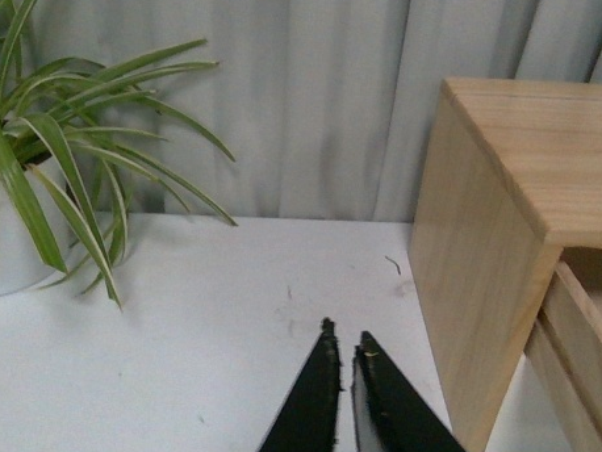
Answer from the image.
Of the cabinet near <555, 199> and the point at <325, 427>, the one with the larger depth is the cabinet near <555, 199>.
Weighing the point at <207, 342> against the point at <584, 402> for camera distance, the nearer is the point at <584, 402>.
Of the point at <321, 275> and the point at <539, 142>, the camera is closer to the point at <539, 142>.
Relative to the point at <551, 389>, the point at <410, 45> is further back by 22.4 cm.
Straight-line distance, the point at <551, 389> to the cabinet near <555, 199>: 10.7 cm.
A string stretched from the point at <321, 275> to the point at <539, 142> would measure 27.6 cm.
